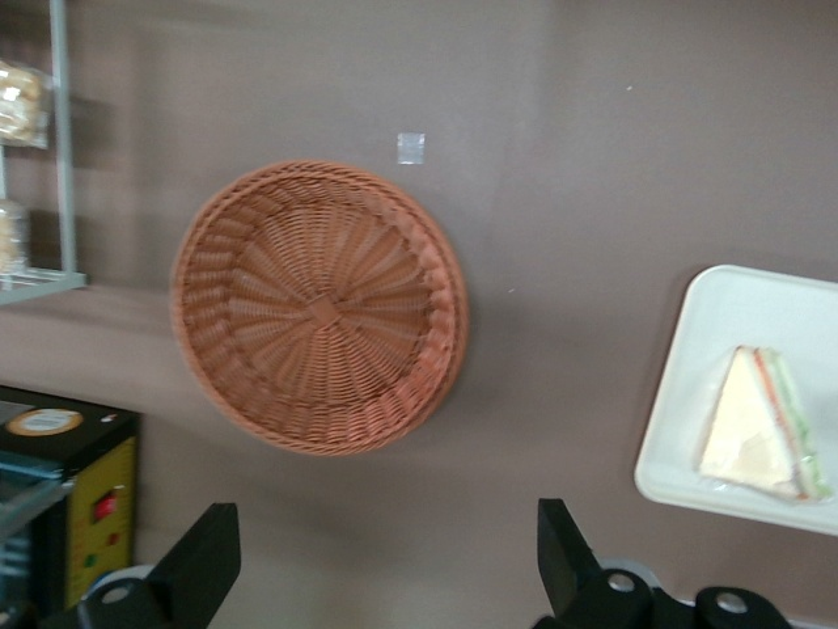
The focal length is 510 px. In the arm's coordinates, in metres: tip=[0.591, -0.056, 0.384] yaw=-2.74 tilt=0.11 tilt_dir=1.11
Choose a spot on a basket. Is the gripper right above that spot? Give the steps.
Basket: pixel (322, 305)
Spot straight below the gripper: (437, 292)
Offset right in the picture ≈ -0.122 m
Offset up in the picture ≈ -0.018 m
Picture right, in the arm's axes = (cos(yaw), sin(yaw)) = (cos(-2.74), sin(-2.74)) = (-0.920, -0.391)
Picture up, in the arm's axes = (-sin(yaw), cos(yaw)) = (0.391, -0.920)
Move = offset right × picture right + offset up × picture up = -0.122 × (-0.920, -0.391) + (-0.018) × (0.391, -0.920) = (0.105, 0.064) m
Target = tip + move = (0.591, -0.056) + (0.105, 0.064) = (0.696, 0.008) m
Distance to move = √(0.105² + 0.064²) = 0.123 m
Lined up (within 0.02 m)? 0.123 ≥ 0.02, so no
